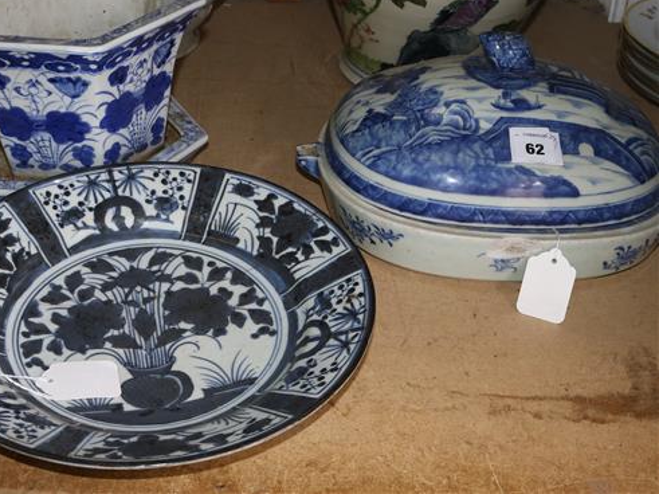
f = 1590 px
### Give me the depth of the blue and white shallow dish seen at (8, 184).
Depth: 147 cm.

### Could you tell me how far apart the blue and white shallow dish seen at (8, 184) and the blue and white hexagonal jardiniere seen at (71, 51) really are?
That's roughly 17 cm.

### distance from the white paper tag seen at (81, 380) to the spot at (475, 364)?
About 34 cm apart.

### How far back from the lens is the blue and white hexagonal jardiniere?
I'd say 137 cm.

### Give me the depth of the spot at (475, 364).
That's 137 cm.

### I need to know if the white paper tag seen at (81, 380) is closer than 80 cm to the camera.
No.

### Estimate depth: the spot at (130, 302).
The camera is 141 cm from the spot at (130, 302).

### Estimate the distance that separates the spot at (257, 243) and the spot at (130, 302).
Roughly 12 cm in a straight line.

